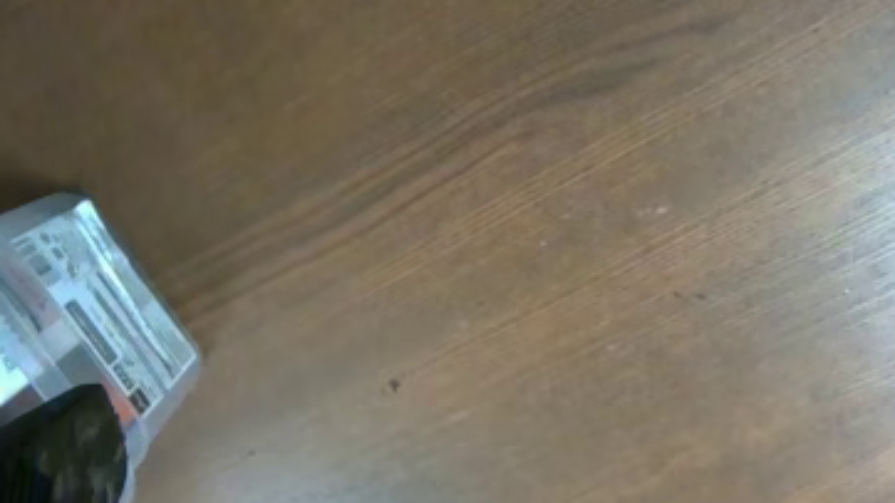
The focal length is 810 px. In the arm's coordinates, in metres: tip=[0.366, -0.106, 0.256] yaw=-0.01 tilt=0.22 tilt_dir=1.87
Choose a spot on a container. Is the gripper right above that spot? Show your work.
Container: pixel (73, 310)
Spot straight below the gripper: (553, 87)
Error right in the picture ~ -0.198 m
Error up in the picture ~ -0.090 m
Picture right, in the arm's axes = (cos(yaw), sin(yaw)) = (cos(-0.01), sin(-0.01)) = (1.000, -0.010)
Picture up, in the arm's axes = (-sin(yaw), cos(yaw)) = (0.010, 1.000)
Move = error right * picture right + error up * picture up = -0.198 * (1.000, -0.010) + (-0.090) * (0.010, 1.000) = (-0.199, -0.088) m
Target = tip + move = (0.366, -0.106) + (-0.199, -0.088) = (0.167, -0.194) m
Length of the move = sqrt((-0.199)**2 + (-0.088)**2) = 0.218 m
Lined up (within 0.02 m)? 0.218 >= 0.02, so no
